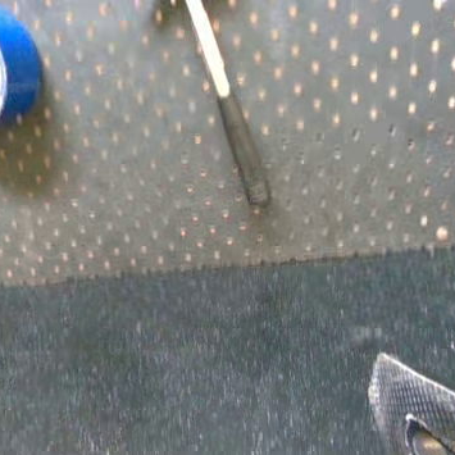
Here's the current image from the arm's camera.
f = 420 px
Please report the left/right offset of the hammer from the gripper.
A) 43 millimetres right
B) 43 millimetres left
A)
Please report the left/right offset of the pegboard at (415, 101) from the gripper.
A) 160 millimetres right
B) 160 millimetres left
A)
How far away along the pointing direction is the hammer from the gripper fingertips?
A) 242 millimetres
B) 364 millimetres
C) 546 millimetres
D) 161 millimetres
A)
